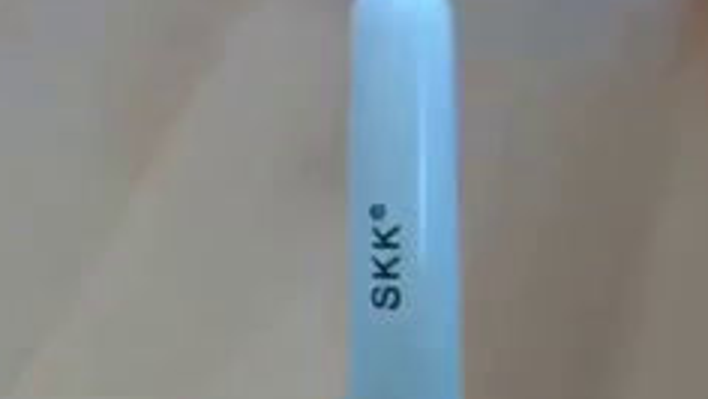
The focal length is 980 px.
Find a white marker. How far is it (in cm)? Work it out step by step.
Pixel: (403, 166)
Endpoints: (349, 226), (457, 226)
Span in pixels = 457 - 349 = 108 px
Actual span ≈ 1.1 cm
Depth = focal length × actual span / span in pixels = 980 × 1.1 / 108 = 10.0 cm
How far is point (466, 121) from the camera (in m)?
0.278
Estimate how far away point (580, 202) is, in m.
0.262
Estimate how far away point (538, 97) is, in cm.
28.4
